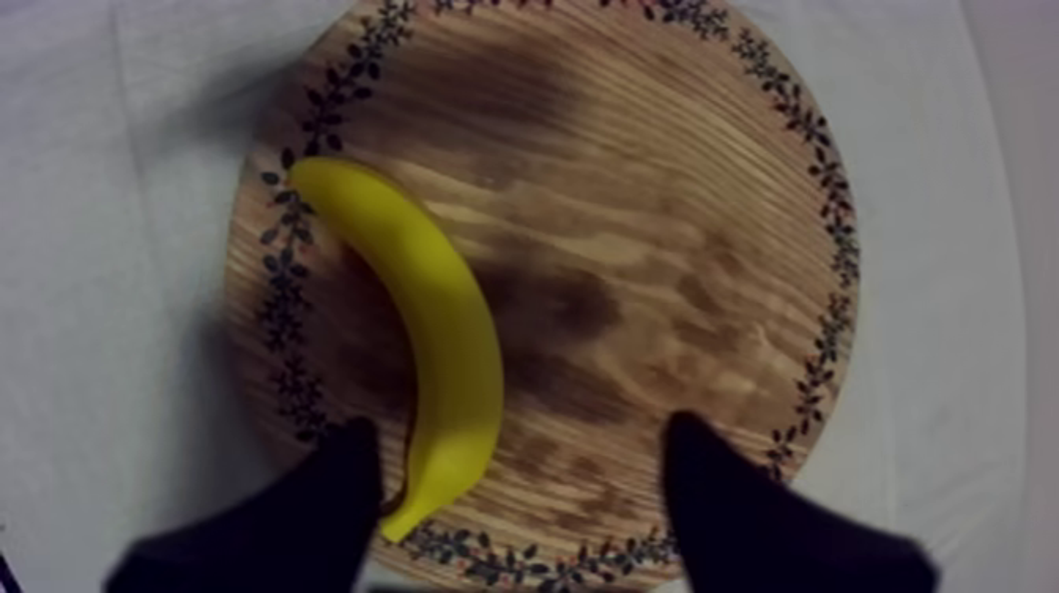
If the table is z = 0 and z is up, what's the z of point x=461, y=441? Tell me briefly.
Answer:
Measured up from the table, point x=461, y=441 is at 3.1 centimeters.
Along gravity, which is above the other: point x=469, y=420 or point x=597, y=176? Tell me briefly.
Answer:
The one that's higher is point x=469, y=420.
